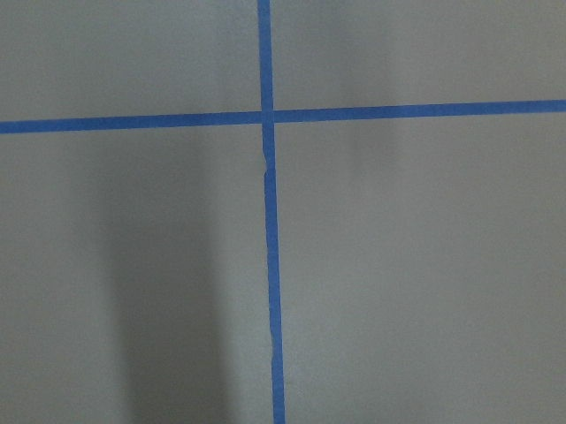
Q: depth from camera for the surface at column 442, row 257
Report lengths in m. Answer in a sentence.
A: The distance between the lens and the surface at column 442, row 257 is 0.347 m.
Q: depth from camera for the surface at column 217, row 202
Report lengths in m. Answer in a sentence.
A: The distance between the lens and the surface at column 217, row 202 is 0.340 m.
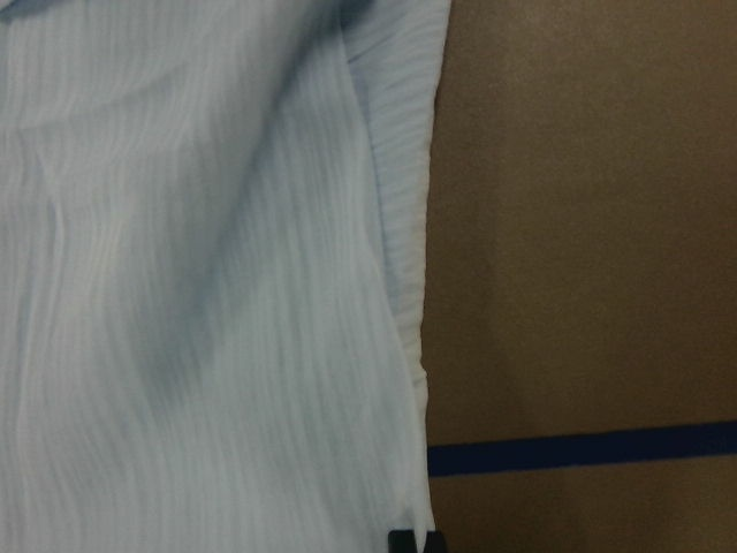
Q: depth from camera for the surface at column 127, row 234
Report lengths in m. Answer in a sentence.
A: The distance between the lens and the surface at column 127, row 234 is 0.176 m.
Q: depth from camera for the surface at column 340, row 199
Report lengths in m. Answer in a sentence.
A: The distance between the lens and the surface at column 340, row 199 is 0.168 m.
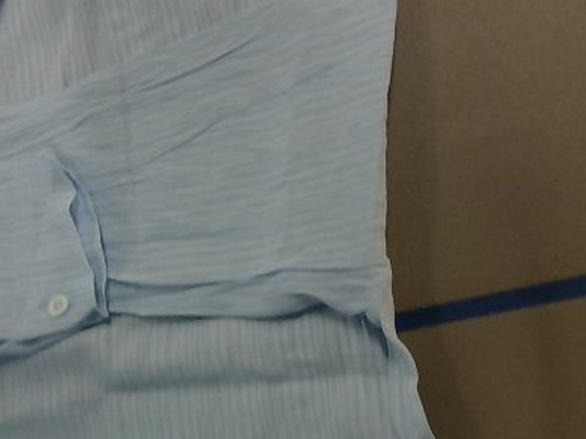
Q: depth from camera for the surface at column 519, row 102
Report lengths in m. Answer in a sentence.
A: The distance between the lens and the surface at column 519, row 102 is 0.338 m.
Q: depth from camera for the surface at column 383, row 120
Report lengths in m. Answer in a sentence.
A: The distance between the lens and the surface at column 383, row 120 is 0.348 m.
